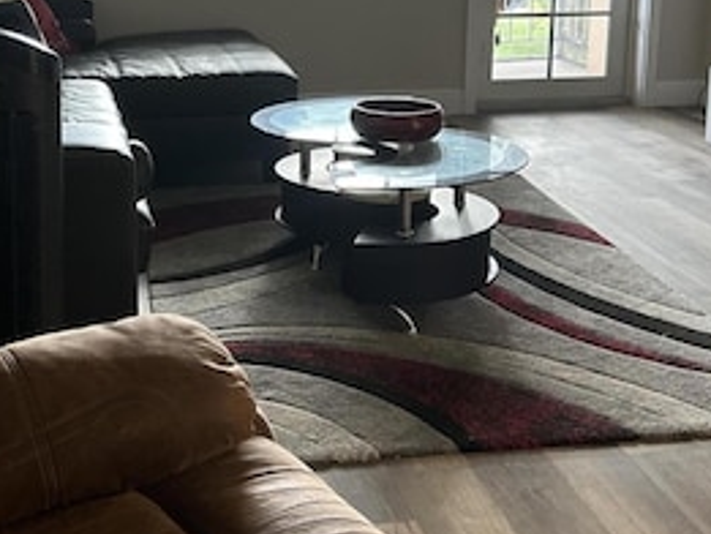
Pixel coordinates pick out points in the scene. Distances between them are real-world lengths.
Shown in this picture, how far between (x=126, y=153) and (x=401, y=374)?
2.92ft

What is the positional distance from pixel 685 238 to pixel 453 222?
40.7 inches

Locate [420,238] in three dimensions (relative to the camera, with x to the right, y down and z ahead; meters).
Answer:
(0.18, -0.08, 3.31)

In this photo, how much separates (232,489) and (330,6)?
4266mm

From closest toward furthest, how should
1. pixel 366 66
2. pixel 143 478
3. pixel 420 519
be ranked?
pixel 143 478, pixel 420 519, pixel 366 66

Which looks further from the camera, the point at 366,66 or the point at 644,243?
the point at 366,66

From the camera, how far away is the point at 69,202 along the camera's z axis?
254cm

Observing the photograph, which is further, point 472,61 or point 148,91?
point 472,61

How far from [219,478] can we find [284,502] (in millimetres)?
118

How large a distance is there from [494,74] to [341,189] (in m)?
2.98

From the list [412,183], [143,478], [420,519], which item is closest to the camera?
[143,478]

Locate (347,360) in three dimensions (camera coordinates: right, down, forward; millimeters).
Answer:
(-22, 231, 3058)

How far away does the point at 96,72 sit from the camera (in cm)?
440

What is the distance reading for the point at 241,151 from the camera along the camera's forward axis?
14.9ft

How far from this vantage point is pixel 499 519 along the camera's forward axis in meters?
2.42

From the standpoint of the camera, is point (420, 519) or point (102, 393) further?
point (420, 519)

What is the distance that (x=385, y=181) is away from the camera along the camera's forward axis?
3206 millimetres

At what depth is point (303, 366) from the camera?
9.94 feet

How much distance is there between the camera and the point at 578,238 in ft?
13.1

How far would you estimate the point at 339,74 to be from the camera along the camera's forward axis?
5.70m

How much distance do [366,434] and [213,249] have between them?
52.2 inches

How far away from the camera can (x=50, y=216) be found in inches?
93.0

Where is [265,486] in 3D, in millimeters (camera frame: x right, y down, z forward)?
(-117, 278, 1582)
